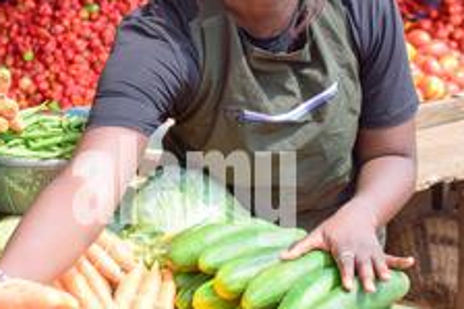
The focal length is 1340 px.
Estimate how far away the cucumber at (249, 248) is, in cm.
287.1
